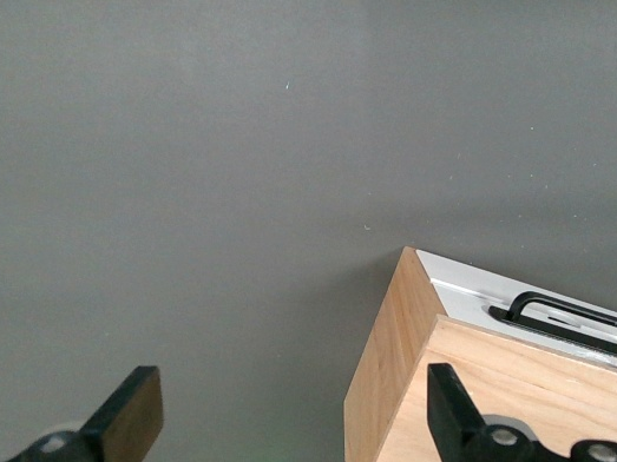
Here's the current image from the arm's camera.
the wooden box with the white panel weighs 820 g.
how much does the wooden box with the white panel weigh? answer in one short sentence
it weighs 820 g.
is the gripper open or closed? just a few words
it's open
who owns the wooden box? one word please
unknown
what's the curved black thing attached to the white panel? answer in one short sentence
it's a handle.
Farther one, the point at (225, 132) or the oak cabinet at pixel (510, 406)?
point at (225, 132)
